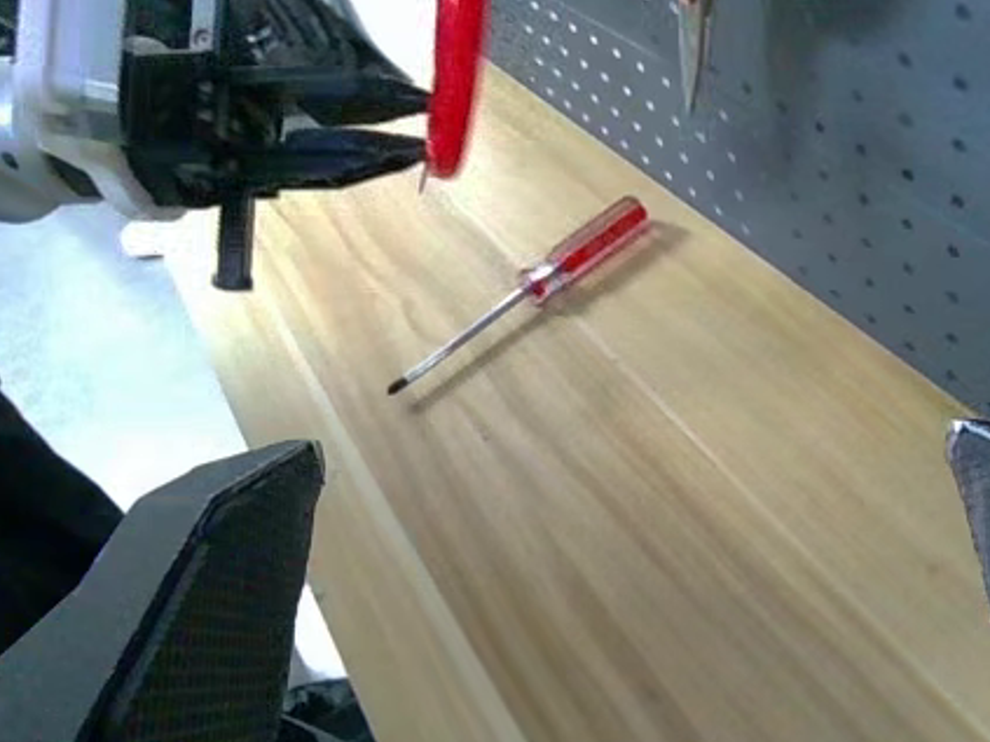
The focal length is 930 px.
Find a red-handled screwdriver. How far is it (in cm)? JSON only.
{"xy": [616, 228], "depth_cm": 53.5}
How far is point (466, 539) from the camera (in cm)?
43.0
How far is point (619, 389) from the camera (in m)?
0.47
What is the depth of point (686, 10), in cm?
35.6
